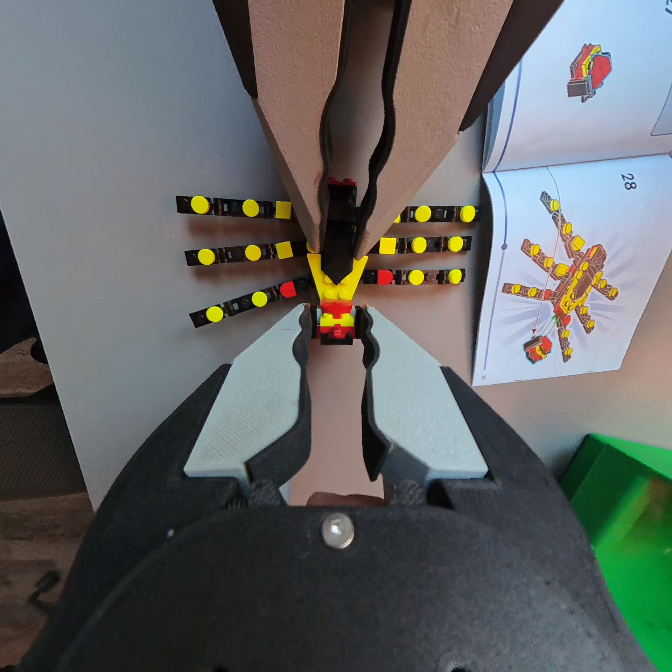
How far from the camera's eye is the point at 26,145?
139mm

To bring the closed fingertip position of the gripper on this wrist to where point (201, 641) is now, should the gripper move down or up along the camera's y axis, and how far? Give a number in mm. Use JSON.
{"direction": "down", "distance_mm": 55}

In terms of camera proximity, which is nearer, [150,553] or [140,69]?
[150,553]

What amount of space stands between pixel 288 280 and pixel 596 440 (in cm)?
24.1

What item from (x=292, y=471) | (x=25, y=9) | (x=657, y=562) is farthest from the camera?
(x=657, y=562)

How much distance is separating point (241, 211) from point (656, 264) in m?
0.238

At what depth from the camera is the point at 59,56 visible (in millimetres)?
130

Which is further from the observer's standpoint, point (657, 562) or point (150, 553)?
point (657, 562)

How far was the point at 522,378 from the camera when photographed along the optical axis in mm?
192

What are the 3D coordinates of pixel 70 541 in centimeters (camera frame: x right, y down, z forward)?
(-106.9, 82.8, 113.5)

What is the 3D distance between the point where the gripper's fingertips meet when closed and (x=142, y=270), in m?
0.112

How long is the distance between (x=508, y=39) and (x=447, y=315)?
0.125 metres

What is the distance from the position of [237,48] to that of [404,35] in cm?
4.5

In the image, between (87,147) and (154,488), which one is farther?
(87,147)

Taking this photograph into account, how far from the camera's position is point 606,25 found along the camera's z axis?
0.125 meters

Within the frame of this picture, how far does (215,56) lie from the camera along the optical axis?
5.24 inches

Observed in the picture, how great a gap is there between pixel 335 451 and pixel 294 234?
0.149 metres

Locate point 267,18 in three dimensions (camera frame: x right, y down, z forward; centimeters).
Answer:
(-1.8, -8.2, 7.3)

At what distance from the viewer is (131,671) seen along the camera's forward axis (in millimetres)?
36

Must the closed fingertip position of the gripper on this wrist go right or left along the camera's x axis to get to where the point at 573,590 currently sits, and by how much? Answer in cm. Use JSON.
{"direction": "right", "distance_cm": 3.9}

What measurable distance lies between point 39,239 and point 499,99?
0.807 feet

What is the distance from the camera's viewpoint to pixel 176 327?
0.170m

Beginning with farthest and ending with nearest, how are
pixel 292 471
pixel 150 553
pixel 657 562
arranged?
pixel 657 562, pixel 292 471, pixel 150 553

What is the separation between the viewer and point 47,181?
0.474 ft

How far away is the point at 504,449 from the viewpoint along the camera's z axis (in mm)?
68

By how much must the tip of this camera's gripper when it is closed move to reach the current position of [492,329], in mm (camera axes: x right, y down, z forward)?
(98, 10, 24)

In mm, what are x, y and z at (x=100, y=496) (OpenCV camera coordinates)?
(-170, 115, 203)
